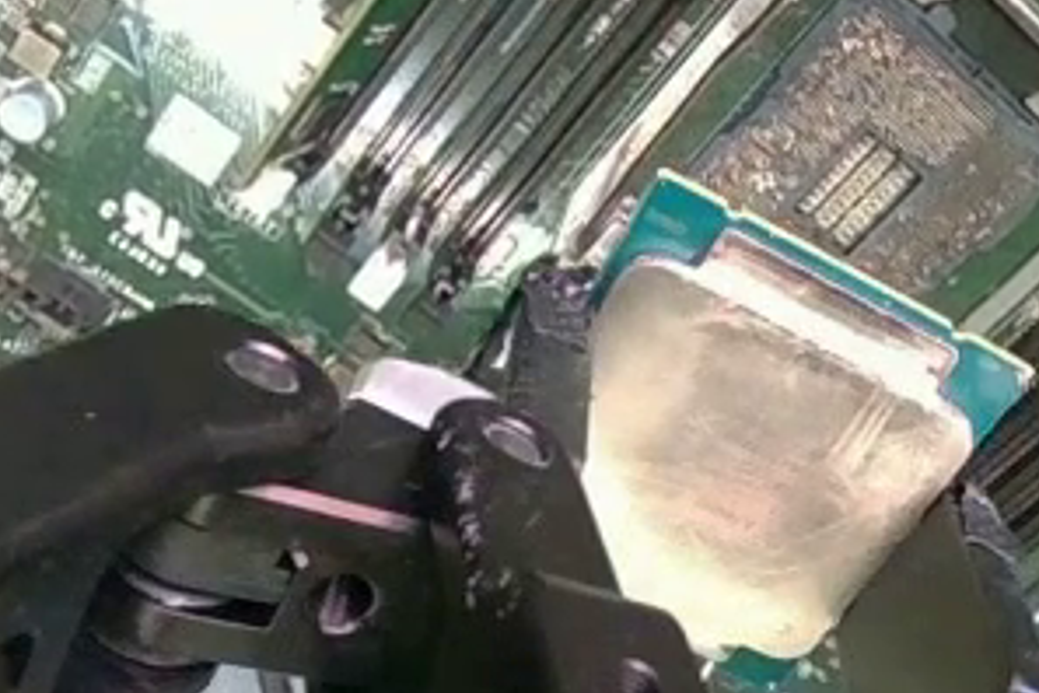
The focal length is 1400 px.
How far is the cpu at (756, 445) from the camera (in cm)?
15.3
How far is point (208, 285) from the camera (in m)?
0.259
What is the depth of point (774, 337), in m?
0.138
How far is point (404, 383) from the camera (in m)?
0.125
